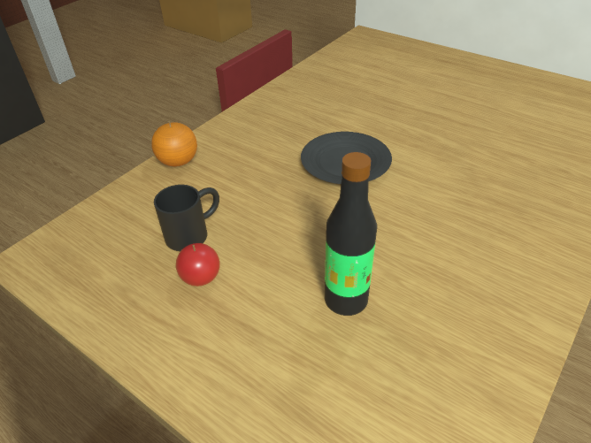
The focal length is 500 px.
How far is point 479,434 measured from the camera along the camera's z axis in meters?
0.538

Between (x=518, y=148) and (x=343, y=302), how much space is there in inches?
20.28

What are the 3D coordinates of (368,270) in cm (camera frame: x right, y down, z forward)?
(9.0, 6.0, 61.1)

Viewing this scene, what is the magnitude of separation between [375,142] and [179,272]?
45.7 centimetres

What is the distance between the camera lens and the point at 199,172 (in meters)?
0.900

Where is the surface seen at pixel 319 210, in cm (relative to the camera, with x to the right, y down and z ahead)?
(4.0, -1.9, 81.7)

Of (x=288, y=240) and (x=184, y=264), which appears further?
(x=288, y=240)

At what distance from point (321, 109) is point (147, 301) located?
572 mm

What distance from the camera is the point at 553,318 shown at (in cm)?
64.8

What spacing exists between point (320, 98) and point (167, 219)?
0.518 meters

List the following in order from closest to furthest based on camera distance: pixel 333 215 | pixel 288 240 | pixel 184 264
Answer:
pixel 333 215
pixel 184 264
pixel 288 240

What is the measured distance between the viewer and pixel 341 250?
578 mm

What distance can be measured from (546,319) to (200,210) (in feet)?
1.631

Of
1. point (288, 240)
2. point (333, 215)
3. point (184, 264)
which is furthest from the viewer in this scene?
point (288, 240)

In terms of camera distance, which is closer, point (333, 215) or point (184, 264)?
point (333, 215)

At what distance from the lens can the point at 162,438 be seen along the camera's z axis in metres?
1.231

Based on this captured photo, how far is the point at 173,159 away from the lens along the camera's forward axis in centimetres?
87.6

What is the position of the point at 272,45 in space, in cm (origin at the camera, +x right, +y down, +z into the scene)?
(-9.7, -75.3, 213.7)

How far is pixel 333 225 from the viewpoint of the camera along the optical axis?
1.875 ft

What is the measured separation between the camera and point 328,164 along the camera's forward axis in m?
0.903

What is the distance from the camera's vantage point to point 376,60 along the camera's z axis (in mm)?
1216

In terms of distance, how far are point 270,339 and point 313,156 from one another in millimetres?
394
